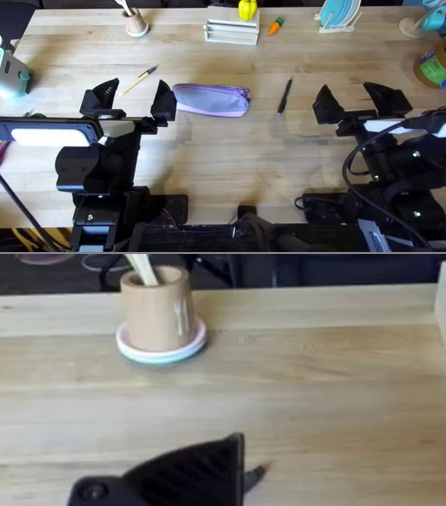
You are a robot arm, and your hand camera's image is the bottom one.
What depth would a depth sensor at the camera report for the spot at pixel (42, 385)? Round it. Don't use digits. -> Fifty-nine centimetres
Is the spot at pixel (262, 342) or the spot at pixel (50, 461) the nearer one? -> The spot at pixel (50, 461)
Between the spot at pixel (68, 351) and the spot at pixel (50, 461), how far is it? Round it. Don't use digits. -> Sixteen centimetres
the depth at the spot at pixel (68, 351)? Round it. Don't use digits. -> Sixty-three centimetres
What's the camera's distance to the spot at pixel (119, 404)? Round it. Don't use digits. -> Fifty-six centimetres
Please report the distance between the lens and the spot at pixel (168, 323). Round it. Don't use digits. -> Sixty centimetres
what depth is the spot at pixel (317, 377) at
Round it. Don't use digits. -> Fifty-seven centimetres
